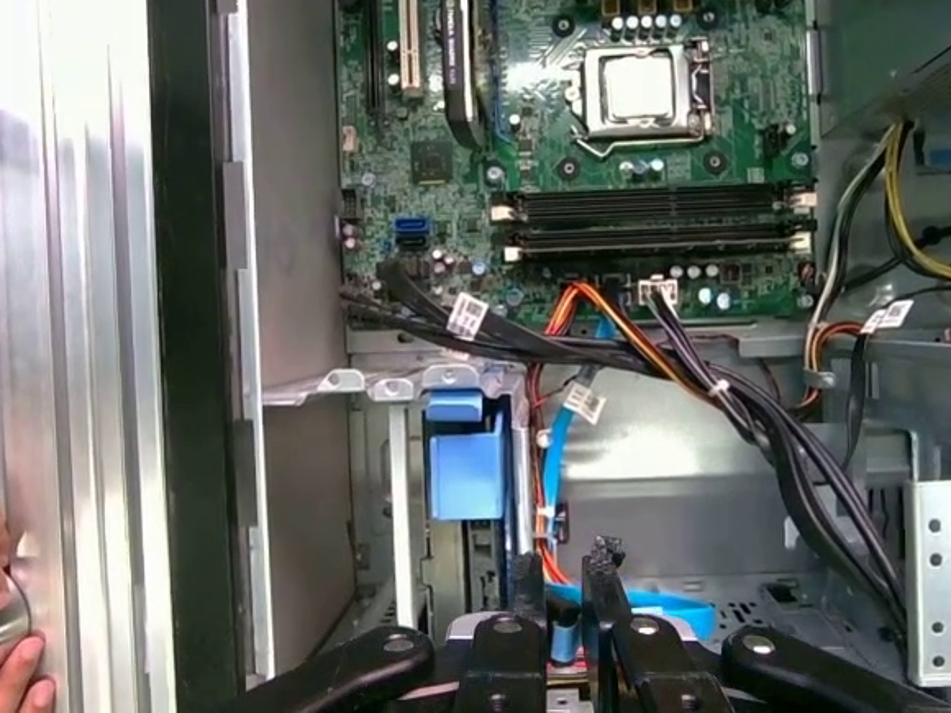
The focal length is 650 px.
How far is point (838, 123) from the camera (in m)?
0.32
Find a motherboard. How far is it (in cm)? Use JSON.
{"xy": [574, 102], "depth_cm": 33.4}
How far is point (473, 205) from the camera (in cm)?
33.7
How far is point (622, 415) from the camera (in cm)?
35.3
